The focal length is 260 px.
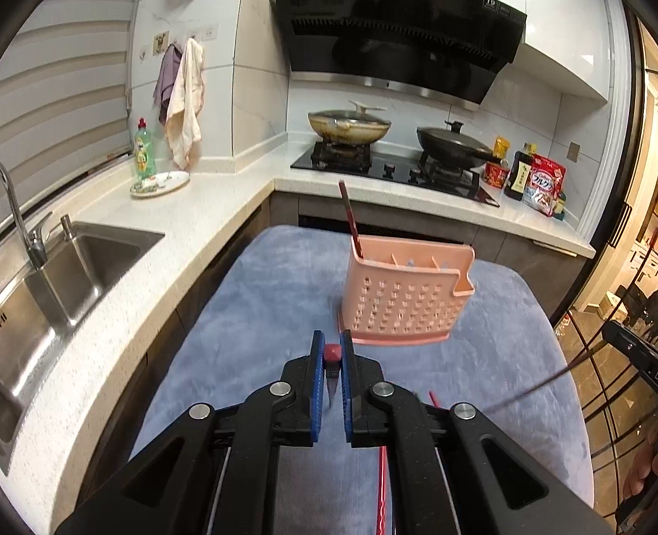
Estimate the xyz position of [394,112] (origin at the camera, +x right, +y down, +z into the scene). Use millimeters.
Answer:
(310, -736, 1071)

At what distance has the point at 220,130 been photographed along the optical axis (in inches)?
26.88

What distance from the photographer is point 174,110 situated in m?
0.582

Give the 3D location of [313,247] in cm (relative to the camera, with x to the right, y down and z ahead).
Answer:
(-3.3, -4.4, 56.8)

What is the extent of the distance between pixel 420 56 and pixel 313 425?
1209 millimetres

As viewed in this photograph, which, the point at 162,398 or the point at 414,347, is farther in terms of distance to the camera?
the point at 414,347

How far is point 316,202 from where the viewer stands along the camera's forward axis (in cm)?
79.2

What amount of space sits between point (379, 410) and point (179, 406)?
1.012 ft

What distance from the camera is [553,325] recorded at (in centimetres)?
95.9

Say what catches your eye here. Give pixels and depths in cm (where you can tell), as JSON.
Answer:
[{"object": "green soap bottle", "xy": [145, 151], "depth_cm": 68.9}, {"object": "dark red chopstick", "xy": [332, 368]}, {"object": "blue-grey cloth", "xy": [254, 316], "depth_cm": 39.8}, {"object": "steel sink", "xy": [52, 282]}, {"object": "pink perforated utensil holder", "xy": [404, 297], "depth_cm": 32.5}]

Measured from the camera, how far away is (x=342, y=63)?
881mm

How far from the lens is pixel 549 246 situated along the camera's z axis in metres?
0.719

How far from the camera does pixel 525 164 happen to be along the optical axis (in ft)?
2.734

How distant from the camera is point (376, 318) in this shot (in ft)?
1.148

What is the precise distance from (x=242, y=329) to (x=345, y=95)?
115.4cm

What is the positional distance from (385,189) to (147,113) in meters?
0.874

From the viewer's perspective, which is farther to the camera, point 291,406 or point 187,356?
point 187,356

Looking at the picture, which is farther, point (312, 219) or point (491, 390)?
point (312, 219)
